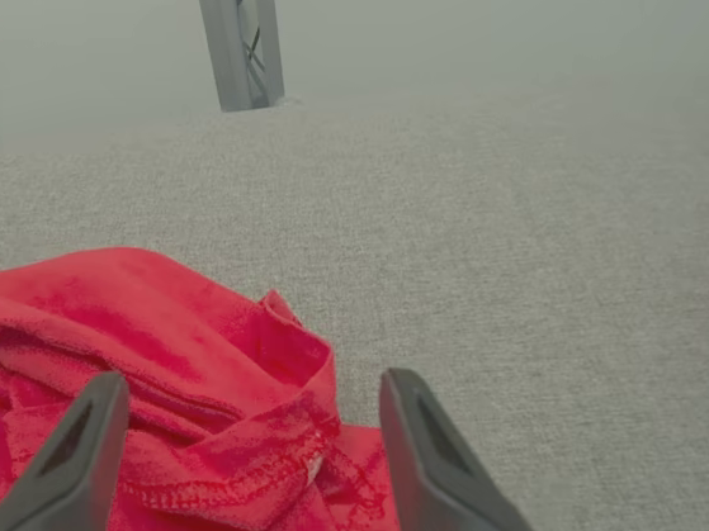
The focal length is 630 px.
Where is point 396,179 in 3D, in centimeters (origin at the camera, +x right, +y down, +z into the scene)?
(1.7, -4.0, 29.9)

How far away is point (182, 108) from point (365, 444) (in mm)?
576

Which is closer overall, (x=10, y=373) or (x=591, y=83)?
(x=10, y=373)

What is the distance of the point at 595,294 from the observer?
0.23 m

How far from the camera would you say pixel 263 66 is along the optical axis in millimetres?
669

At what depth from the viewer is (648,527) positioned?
16.5 centimetres

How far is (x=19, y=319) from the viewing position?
15.8cm

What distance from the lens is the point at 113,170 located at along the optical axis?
0.33 m

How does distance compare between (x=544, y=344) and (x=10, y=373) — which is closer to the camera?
(x=10, y=373)

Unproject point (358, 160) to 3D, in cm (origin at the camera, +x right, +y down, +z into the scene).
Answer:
(0.0, -5.2, 31.9)

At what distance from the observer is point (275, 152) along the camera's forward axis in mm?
331

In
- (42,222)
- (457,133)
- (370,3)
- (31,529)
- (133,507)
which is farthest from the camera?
(370,3)

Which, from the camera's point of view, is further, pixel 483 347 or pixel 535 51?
pixel 535 51

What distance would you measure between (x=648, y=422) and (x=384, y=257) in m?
0.10

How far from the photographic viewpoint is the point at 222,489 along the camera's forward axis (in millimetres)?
138

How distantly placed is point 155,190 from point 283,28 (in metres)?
0.40

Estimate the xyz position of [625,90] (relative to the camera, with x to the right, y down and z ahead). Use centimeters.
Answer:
(14.0, -9.1, 36.8)

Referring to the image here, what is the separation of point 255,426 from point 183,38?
575 millimetres

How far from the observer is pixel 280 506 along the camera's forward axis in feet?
0.47

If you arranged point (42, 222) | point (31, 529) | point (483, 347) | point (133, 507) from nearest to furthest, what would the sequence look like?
point (31, 529)
point (133, 507)
point (483, 347)
point (42, 222)

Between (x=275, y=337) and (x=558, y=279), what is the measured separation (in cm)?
10.9

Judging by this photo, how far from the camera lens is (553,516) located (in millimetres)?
166

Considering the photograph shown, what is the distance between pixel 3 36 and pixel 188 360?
595mm
